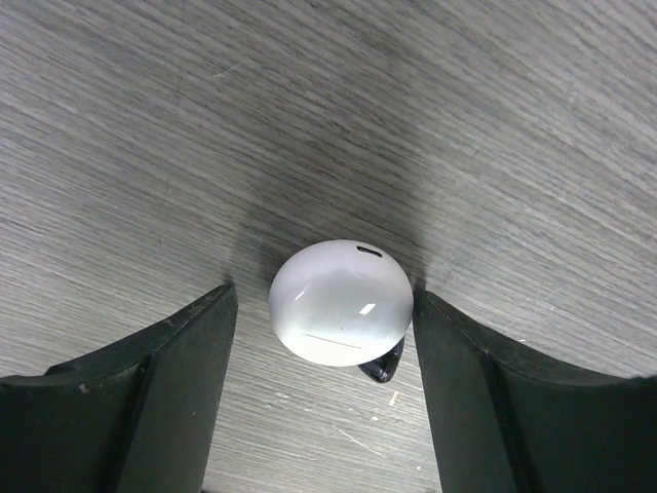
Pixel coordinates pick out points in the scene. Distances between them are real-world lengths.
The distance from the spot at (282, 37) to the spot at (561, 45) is 7.2 centimeters.
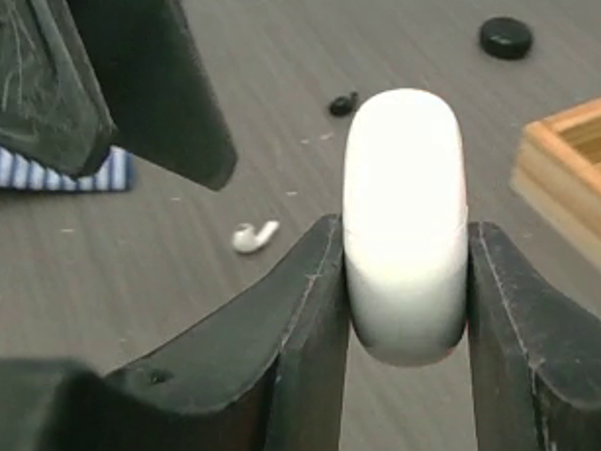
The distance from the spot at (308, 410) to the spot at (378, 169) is 4.2 centimeters.
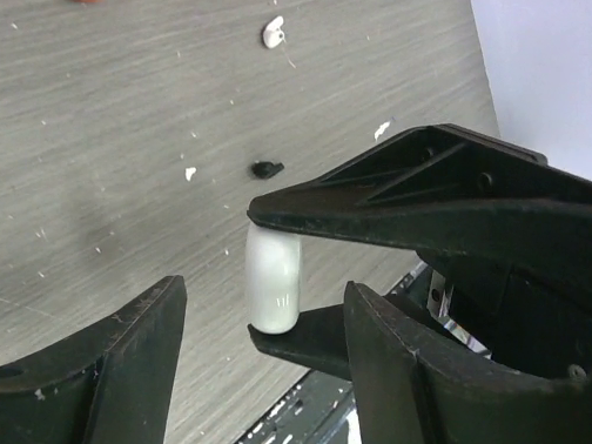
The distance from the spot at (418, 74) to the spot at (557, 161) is 31.0 centimeters.
